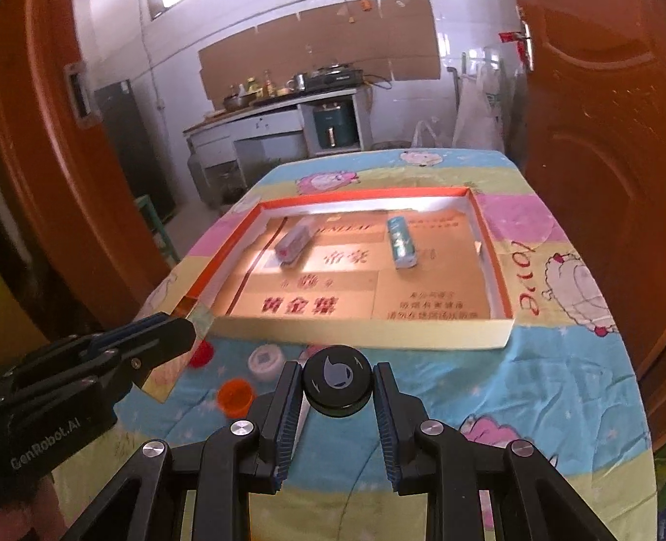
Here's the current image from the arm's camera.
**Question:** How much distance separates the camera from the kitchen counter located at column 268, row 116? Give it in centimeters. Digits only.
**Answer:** 159.0

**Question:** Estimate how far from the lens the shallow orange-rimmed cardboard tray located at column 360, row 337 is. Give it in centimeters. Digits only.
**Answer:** 22.2

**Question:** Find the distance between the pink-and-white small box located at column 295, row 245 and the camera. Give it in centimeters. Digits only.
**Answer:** 33.9

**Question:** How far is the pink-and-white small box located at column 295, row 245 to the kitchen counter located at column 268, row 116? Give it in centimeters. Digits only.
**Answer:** 157.5

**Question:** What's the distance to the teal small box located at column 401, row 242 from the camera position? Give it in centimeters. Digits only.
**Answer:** 30.1

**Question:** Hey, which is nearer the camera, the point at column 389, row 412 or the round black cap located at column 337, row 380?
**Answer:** point at column 389, row 412

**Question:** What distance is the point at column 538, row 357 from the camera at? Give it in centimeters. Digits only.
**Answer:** 18.3

